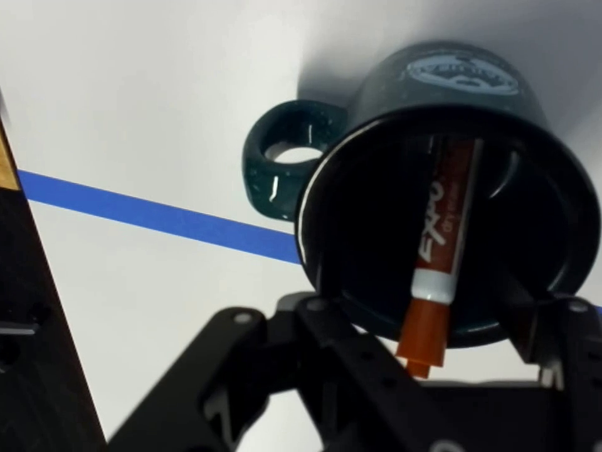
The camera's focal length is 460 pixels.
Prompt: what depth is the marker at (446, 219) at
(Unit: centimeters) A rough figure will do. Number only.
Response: 17

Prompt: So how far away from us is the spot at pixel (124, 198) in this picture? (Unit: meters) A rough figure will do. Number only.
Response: 0.30

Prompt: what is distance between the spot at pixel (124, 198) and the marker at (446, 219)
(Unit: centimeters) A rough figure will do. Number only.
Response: 21

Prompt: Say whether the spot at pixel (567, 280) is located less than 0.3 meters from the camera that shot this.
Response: Yes.

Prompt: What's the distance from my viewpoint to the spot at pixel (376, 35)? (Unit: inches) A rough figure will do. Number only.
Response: 8

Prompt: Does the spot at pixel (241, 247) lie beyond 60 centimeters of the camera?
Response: No.

